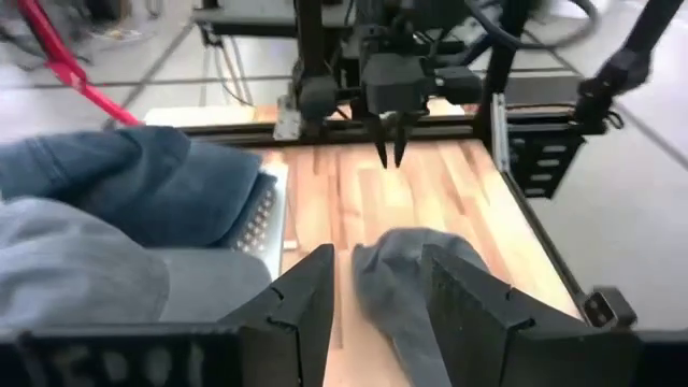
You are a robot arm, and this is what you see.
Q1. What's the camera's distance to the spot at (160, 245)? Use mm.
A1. 325

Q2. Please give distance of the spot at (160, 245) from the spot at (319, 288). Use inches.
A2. 11.7

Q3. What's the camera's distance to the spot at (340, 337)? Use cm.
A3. 45.0

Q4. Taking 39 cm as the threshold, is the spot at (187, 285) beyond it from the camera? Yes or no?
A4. no

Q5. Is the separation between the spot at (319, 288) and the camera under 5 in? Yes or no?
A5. yes

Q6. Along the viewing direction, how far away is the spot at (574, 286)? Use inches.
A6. 19.5

